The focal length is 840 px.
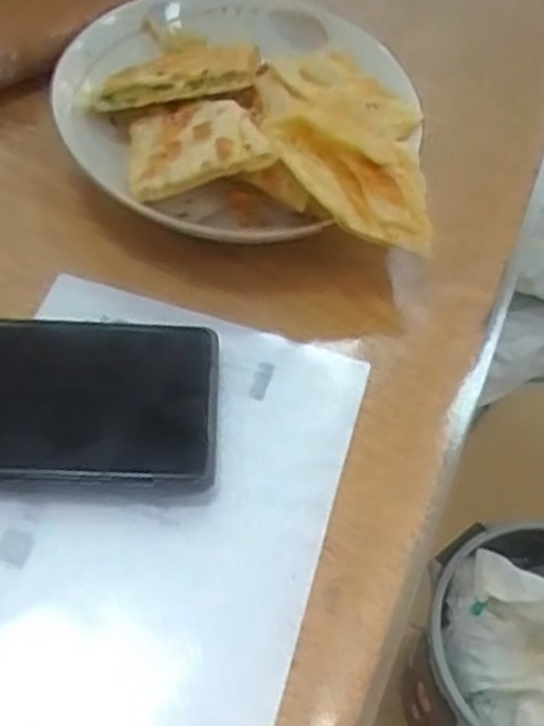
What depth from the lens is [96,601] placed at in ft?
0.989

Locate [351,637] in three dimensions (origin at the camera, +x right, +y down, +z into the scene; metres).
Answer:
(0.029, 0.101, 0.303)

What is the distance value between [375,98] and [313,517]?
21.1cm

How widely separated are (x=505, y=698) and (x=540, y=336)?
0.385 metres

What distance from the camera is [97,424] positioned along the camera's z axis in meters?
0.320

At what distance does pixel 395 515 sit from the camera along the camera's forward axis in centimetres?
32.9

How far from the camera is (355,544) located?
31.9cm

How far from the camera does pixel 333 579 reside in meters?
0.313

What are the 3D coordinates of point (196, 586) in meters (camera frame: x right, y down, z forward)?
(-0.028, 0.083, 0.307)

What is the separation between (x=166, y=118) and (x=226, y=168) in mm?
54

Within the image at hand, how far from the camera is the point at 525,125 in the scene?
0.451 metres

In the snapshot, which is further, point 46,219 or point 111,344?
point 46,219

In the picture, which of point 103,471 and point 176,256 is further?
point 176,256

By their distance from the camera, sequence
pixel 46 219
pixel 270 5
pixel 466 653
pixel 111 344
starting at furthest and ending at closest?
pixel 466 653 → pixel 270 5 → pixel 46 219 → pixel 111 344

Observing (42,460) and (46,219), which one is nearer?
(42,460)

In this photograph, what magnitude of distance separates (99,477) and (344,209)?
5.99 inches

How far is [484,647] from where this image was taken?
821 millimetres

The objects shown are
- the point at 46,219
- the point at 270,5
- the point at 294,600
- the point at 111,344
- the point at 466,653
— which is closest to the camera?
the point at 294,600

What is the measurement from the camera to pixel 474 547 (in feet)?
2.749

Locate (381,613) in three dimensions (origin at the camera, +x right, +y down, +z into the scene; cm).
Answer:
(4.1, 9.4, 30.8)

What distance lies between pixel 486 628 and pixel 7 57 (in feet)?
2.204

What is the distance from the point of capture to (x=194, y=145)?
375mm

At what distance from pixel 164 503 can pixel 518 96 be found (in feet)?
0.939
